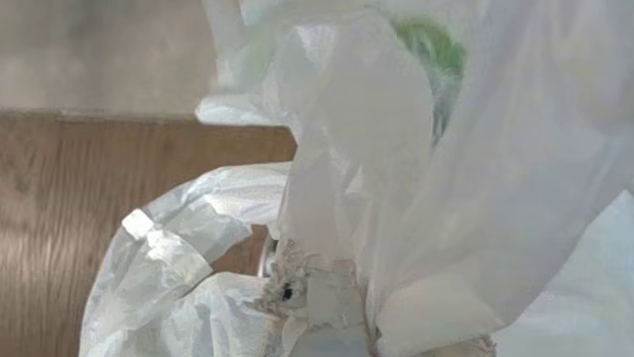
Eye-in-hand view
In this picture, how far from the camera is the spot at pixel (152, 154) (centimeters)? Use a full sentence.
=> The spot at pixel (152, 154) sits 66.2cm from the camera.
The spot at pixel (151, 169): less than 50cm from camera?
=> No
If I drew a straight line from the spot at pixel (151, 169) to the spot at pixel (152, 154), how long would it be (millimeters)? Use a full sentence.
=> Measured point to point, the spot at pixel (151, 169) and the spot at pixel (152, 154) are 15mm apart.
